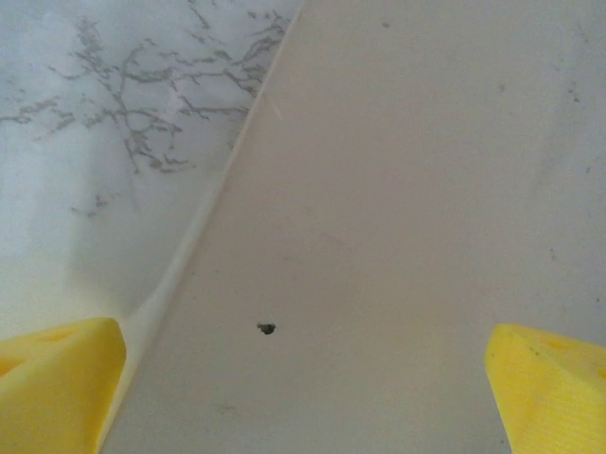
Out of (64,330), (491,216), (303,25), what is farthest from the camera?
(491,216)

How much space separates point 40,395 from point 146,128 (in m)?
0.061

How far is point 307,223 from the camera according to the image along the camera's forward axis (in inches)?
4.26

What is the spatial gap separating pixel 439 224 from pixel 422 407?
0.064 m

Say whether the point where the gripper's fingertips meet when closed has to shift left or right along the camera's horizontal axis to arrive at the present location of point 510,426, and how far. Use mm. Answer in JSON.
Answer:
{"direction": "right", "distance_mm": 47}

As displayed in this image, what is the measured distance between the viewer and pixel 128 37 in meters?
0.087

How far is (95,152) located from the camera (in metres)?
0.087

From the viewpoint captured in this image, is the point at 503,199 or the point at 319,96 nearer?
the point at 319,96

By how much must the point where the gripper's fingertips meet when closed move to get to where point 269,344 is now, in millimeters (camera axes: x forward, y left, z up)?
(11, 10, -5)

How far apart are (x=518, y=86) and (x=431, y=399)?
0.119 metres

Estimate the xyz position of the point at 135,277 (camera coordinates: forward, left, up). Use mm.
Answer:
(95, 43, -13)

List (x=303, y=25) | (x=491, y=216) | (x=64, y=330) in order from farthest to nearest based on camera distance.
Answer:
1. (x=491, y=216)
2. (x=303, y=25)
3. (x=64, y=330)

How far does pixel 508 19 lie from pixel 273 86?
95 millimetres

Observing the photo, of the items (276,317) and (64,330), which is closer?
(64,330)

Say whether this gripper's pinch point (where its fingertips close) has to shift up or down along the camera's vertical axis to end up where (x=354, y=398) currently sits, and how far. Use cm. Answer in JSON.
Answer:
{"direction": "down", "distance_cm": 2.6}

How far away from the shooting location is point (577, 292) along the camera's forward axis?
0.498 feet

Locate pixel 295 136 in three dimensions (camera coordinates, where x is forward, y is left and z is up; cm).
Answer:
(10.5, 0.2, 2.5)

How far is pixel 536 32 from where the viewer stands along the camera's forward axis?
0.139 m

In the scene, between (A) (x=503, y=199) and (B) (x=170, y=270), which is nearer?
(B) (x=170, y=270)

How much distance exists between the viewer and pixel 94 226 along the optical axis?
3.52 inches

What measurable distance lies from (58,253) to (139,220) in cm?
2.0

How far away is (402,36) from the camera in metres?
0.116

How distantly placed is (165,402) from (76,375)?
28 millimetres

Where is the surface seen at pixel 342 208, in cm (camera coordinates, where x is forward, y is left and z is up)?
(11.1, -1.2, 0.5)

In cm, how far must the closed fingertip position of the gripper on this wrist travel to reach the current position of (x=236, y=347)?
2.1

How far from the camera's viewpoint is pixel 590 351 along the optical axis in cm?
7.4

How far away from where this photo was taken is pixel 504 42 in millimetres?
133
